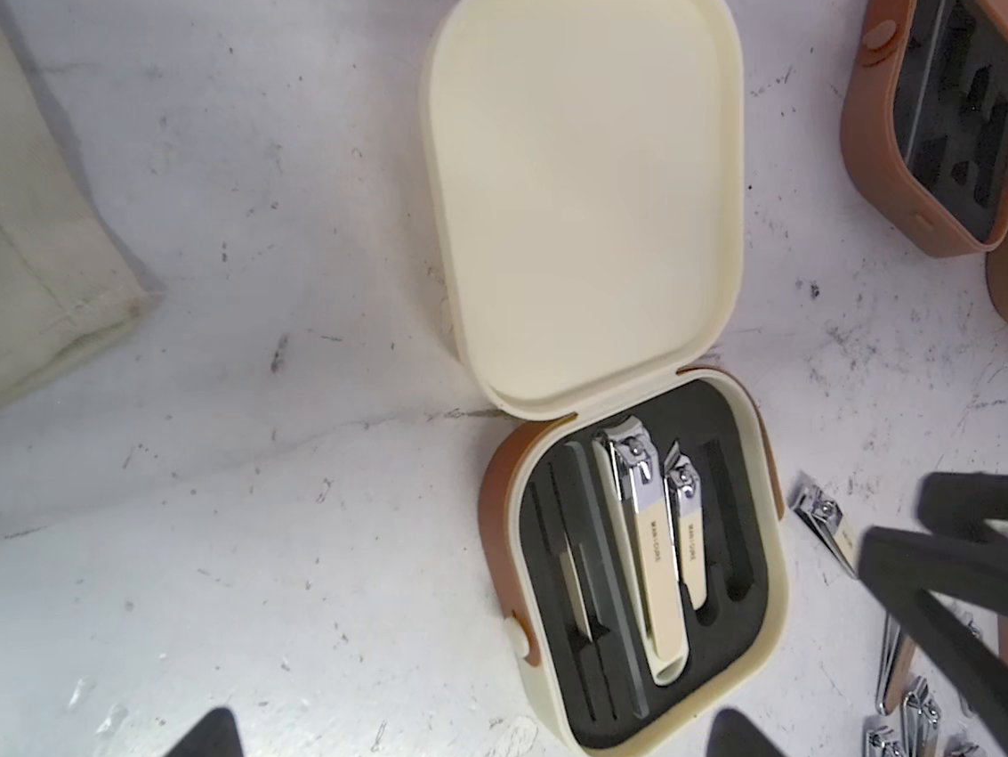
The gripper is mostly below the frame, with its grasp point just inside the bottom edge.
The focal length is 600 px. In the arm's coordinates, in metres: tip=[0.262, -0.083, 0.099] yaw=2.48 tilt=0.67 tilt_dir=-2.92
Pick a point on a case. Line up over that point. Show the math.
Case: pixel (582, 90)
Going straight down, the gripper lands at: (350, 603)
Error right in the picture ≈ 0.056 m
Error up in the picture ≈ 0.136 m
Picture right, in the arm's axes = (cos(yaw), sin(yaw)) = (cos(2.48), sin(2.48)) = (-0.789, 0.614)
Picture up, in the arm's axes = (-sin(yaw), cos(yaw)) = (-0.614, -0.789)
Move = error right * picture right + error up * picture up = 0.056 * (-0.789, 0.614) + 0.136 * (-0.614, -0.789) = (-0.128, -0.073) m
Target = tip + move = (0.262, -0.083) + (-0.128, -0.073) = (0.134, -0.156) m
Distance to move = sqrt((-0.128)^2 + (-0.073)^2) = 0.147 m
Lined up before the move (within 0.02 m)? 0.147 >= 0.02, so no
